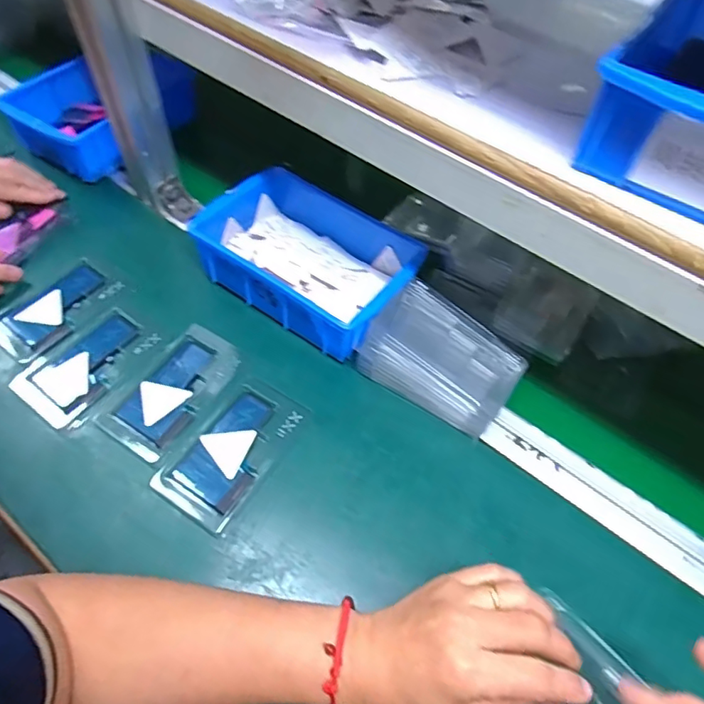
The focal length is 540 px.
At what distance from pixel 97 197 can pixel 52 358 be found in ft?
0.753

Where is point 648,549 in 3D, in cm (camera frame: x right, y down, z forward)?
(23.7, 15.8, 43.0)

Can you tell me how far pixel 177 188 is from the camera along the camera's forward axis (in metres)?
0.602

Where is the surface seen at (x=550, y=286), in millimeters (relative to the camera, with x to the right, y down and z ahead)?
(191, -63, 516)

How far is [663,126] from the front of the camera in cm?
28.1

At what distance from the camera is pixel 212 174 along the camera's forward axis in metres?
0.774

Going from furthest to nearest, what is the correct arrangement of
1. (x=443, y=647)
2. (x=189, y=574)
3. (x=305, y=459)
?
1. (x=305, y=459)
2. (x=189, y=574)
3. (x=443, y=647)

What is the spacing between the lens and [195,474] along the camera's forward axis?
435mm

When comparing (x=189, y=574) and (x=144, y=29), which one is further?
(x=144, y=29)

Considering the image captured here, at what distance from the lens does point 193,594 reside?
1.147 feet

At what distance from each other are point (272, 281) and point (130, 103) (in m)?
0.225

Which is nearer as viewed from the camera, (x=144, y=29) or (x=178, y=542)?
(x=178, y=542)

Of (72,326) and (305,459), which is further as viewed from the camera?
(72,326)

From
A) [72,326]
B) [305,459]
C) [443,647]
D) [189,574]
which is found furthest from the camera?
[72,326]

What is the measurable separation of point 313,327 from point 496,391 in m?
0.171

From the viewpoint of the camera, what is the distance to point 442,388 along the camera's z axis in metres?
0.463

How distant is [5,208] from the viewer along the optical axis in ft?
1.918

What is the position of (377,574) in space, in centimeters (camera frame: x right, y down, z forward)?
(1.9, 16.6, 40.0)

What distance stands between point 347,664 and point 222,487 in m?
0.172

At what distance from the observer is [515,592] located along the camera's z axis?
319 mm

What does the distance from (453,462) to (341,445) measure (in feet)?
0.317

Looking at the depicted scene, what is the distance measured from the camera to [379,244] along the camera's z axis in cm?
55.4

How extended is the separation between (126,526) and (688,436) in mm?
687
